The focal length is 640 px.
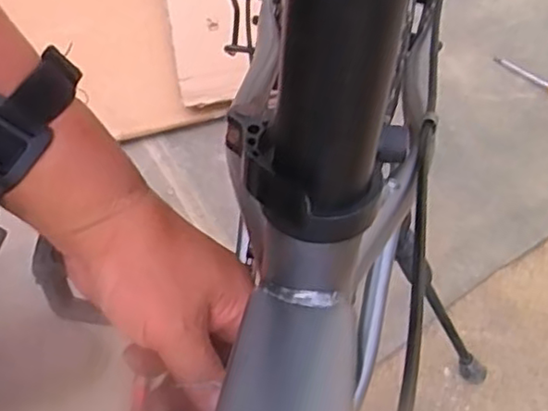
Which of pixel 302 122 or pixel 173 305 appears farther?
pixel 173 305

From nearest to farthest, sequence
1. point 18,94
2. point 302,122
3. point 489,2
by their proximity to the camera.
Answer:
point 302,122 < point 18,94 < point 489,2

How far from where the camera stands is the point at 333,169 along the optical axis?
0.166 metres

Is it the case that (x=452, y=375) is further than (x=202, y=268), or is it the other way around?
(x=452, y=375)

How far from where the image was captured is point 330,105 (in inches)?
5.93

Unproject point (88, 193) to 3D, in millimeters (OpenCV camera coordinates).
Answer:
(-88, -6, 311)

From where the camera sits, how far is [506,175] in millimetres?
852

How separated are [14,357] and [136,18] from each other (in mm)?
556

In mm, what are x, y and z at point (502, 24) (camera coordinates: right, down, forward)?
(352, -279, 974)

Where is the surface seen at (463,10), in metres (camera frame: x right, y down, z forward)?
(0.303, -0.312, 1.015)

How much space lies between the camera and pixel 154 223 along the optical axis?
320 mm

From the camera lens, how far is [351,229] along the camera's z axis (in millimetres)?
182

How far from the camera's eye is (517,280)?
786 mm

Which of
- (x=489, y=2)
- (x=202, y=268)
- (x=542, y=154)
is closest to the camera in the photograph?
(x=202, y=268)

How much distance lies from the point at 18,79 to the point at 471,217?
0.649 m

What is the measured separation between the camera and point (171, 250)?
31.9cm

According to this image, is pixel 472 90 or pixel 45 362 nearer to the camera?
pixel 45 362

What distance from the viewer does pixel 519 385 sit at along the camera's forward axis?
72.8 centimetres

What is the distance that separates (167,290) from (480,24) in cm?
83.3

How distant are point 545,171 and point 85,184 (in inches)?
27.92

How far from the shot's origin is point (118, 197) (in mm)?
315

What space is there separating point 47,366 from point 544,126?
0.725 meters

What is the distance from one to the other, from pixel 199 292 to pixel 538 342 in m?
0.566
